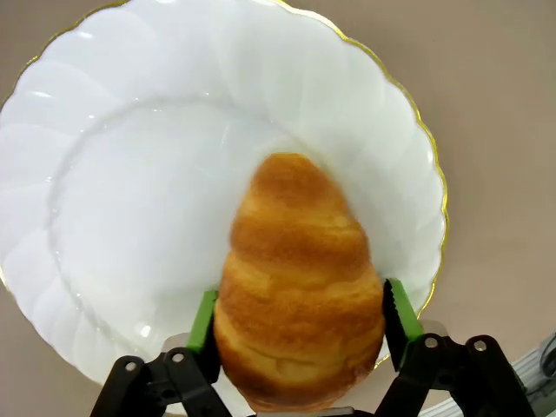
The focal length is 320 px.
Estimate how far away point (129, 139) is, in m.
0.108
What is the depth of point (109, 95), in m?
0.099
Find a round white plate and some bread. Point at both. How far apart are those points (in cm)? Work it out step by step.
Round white plate: at (130, 175), depth: about 11.5 cm
Bread: at (297, 286), depth: about 9.7 cm
Gap in the image plane: about 7.5 cm
Depth gap = 11.5 - 9.7 = 1.8 cm
Distance = sqrt(gap in the image plane^2 + depth gap^2) = sqrt(7.5^2 + 1.8^2) = 7.7 cm
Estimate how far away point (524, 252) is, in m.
0.147
